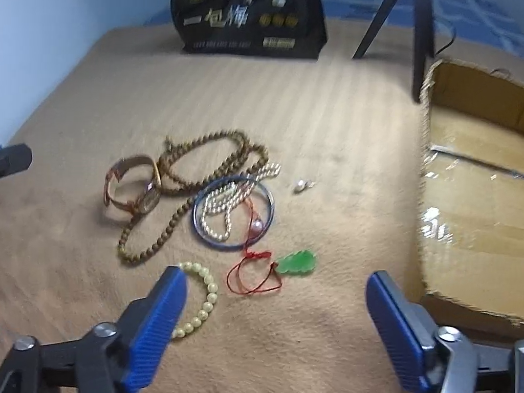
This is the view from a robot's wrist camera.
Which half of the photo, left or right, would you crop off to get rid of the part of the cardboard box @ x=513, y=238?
Right.
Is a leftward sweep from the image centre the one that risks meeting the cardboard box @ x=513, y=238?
No.
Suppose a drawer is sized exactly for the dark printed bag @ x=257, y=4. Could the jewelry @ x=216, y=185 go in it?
Yes.
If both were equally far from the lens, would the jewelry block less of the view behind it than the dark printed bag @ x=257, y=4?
Yes.
